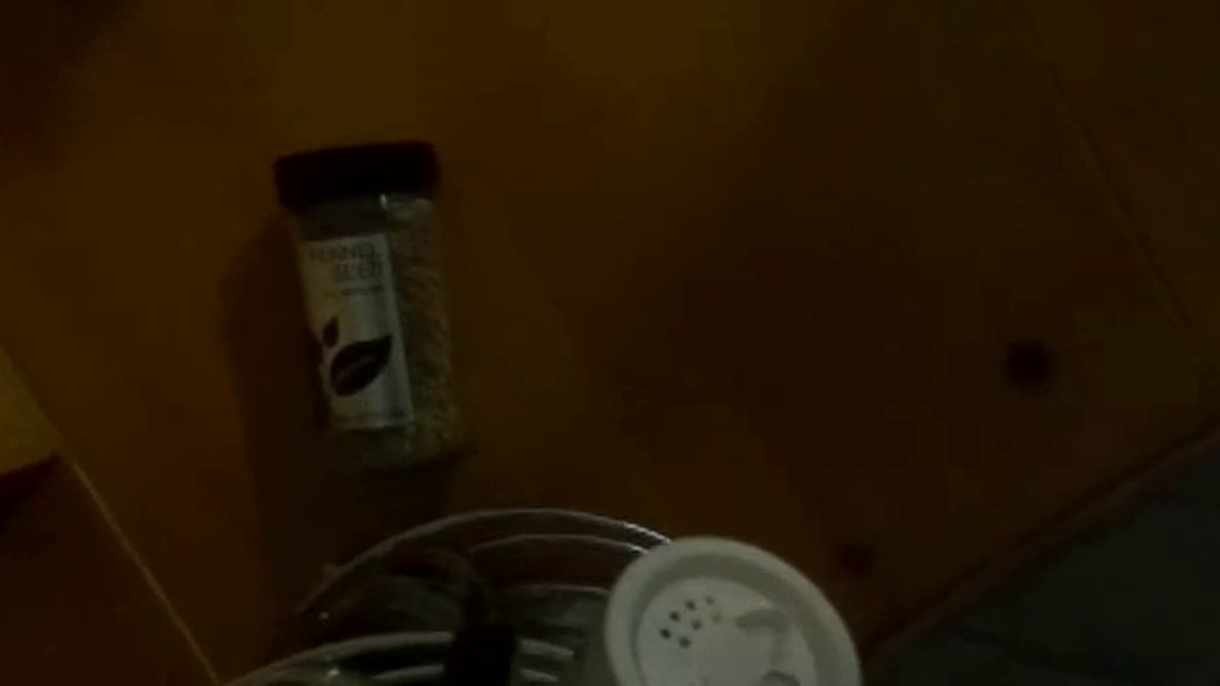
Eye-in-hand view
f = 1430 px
Measure the width of the fennel seed jar at (382,309) from the image. Measure in cm. Just the number. 3.7
Which is nearer to us in this shot, the bottle at (734,661) or the fennel seed jar at (382,309)? bottle
What length does the fennel seed jar at (382,309) have? Measure in cm. Just the number. 8.7
